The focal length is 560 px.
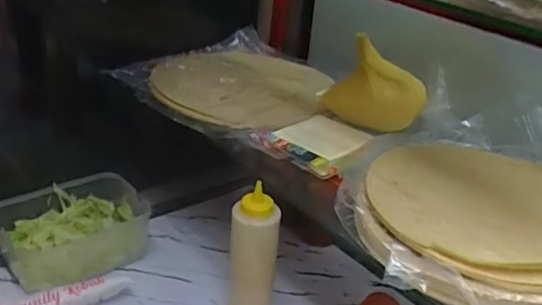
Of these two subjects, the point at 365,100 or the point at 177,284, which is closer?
the point at 365,100

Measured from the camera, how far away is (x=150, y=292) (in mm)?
780

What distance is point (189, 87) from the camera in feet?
2.391

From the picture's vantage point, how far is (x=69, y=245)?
2.495 feet

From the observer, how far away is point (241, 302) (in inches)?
29.53

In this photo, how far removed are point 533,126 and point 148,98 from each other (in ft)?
1.527

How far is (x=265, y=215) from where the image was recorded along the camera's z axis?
66.3 cm

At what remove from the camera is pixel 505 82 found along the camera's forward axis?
2.058 ft

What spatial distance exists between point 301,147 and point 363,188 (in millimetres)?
101

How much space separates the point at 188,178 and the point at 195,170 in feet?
0.101

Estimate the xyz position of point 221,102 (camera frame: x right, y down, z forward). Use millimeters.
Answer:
(-62, -62, 697)

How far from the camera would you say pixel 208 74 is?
79.9 centimetres

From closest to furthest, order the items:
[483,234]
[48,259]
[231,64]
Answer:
[483,234], [48,259], [231,64]

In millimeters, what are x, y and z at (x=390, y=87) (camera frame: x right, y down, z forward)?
(145, -78, 672)

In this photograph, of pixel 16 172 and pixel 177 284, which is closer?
pixel 177 284

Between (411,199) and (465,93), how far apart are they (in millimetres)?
228

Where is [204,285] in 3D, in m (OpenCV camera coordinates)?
(-0.097, 0.195, 0.808)

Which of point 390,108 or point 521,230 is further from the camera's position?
point 390,108

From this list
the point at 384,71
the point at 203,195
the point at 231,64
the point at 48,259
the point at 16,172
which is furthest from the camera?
the point at 16,172

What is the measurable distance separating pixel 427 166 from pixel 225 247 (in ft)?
1.443

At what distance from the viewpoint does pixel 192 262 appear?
2.795ft

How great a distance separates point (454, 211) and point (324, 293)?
36.9 cm

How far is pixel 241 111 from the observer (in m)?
0.665
